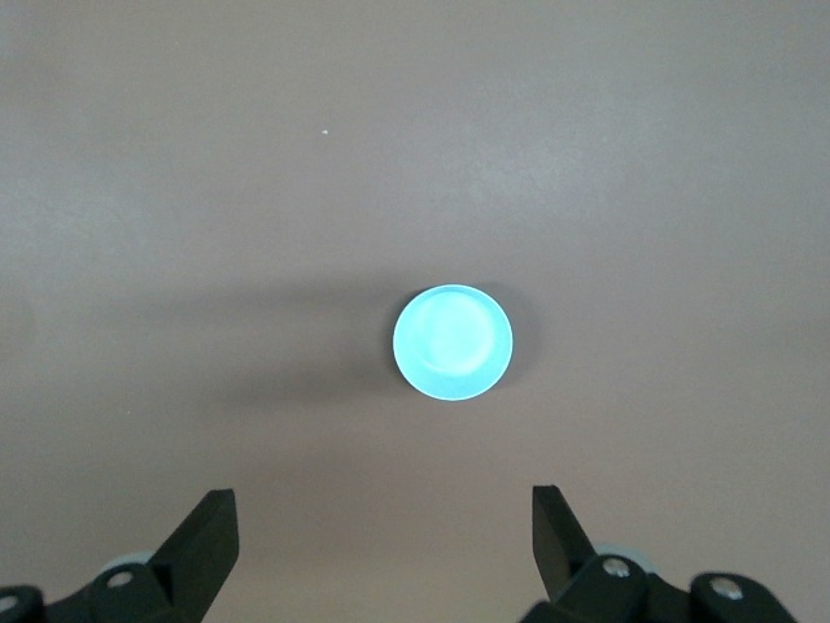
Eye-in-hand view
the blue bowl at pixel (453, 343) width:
12.6 centimetres
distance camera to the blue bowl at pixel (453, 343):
54.9 centimetres
